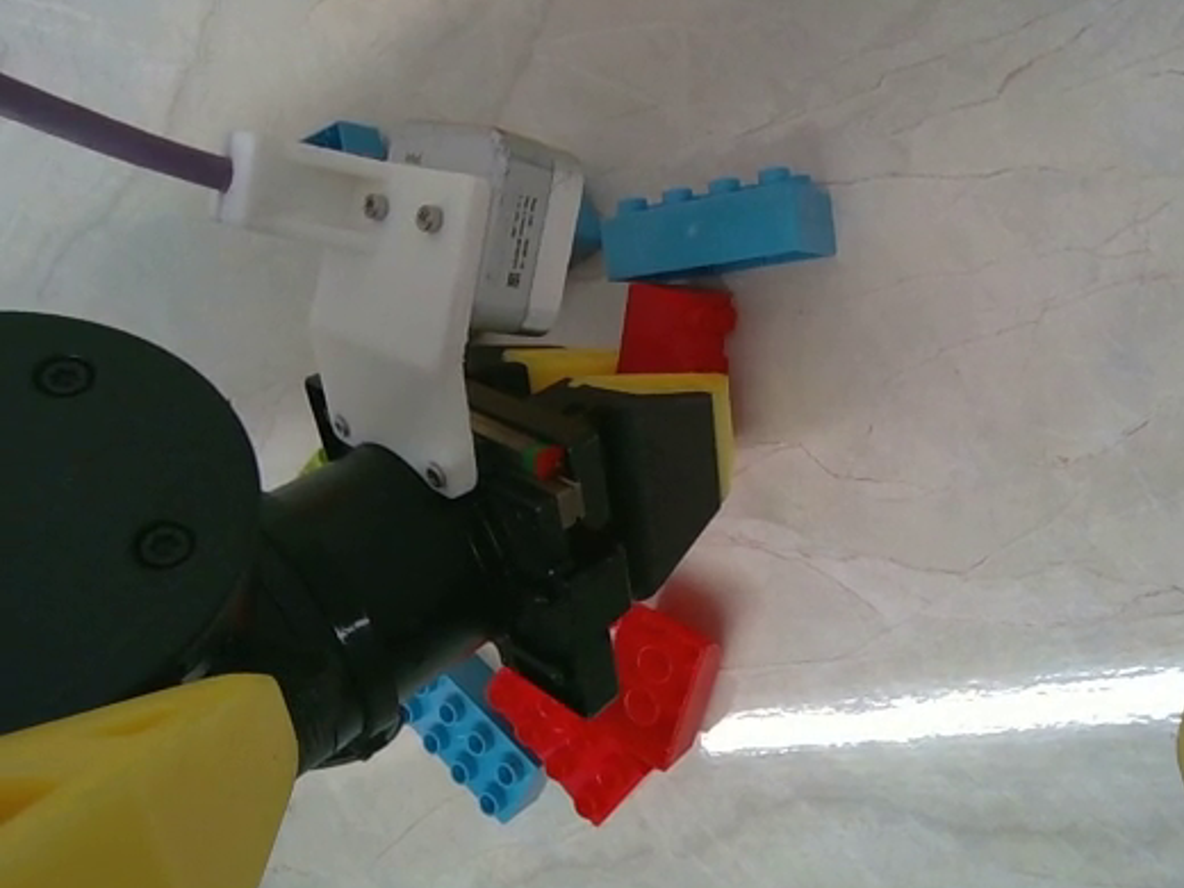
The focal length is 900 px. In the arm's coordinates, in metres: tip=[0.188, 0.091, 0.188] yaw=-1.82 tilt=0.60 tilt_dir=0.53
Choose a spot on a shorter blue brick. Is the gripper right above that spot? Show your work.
Shorter blue brick: pixel (360, 137)
Spot straight below the gripper: (1005, 473)
Error right in the picture ≈ -0.233 m
Error up in the picture ≈ 0.118 m
Picture right, in the arm's axes = (cos(yaw), sin(yaw)) = (cos(-1.82), sin(-1.82)) = (-0.247, -0.969)
Picture up, in the arm's axes = (-sin(yaw), cos(yaw)) = (0.969, -0.247)
Move = error right × picture right + error up × picture up = -0.233 × (-0.247, -0.969) + 0.118 × (0.969, -0.247) = (0.172, 0.197) m
Goal = tip + move = (0.188, 0.091) + (0.172, 0.197) = (0.360, 0.288) m
Distance to move = √(0.172² + 0.197²) = 0.262 m
Lined up (within 0.02 m)? 0.262 ≥ 0.02, so no
